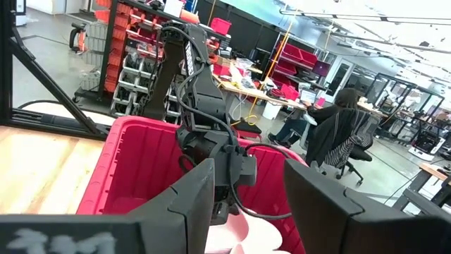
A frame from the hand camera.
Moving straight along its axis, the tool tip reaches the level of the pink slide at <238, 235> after 0.284 meters.
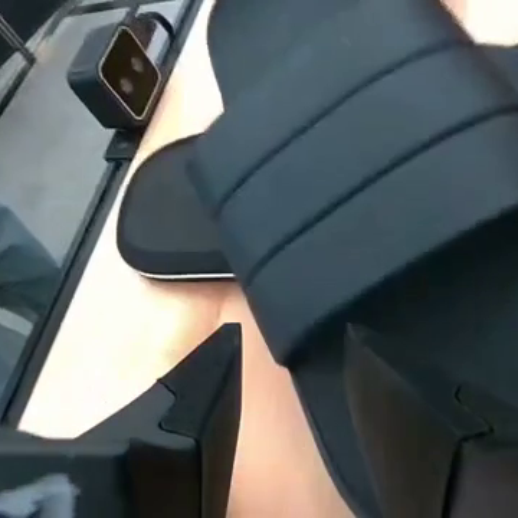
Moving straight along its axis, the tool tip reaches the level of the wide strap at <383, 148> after 0.013 meters.
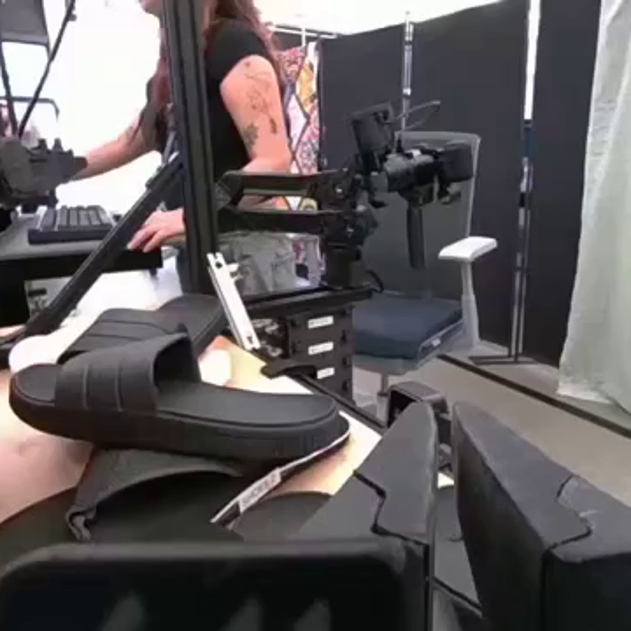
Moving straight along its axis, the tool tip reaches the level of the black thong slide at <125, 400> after 0.236 meters.
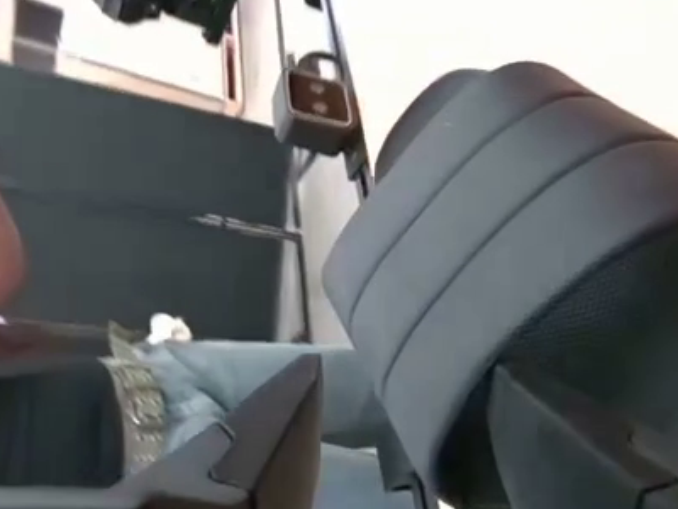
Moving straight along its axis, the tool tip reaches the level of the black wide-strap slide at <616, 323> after 0.016 meters.
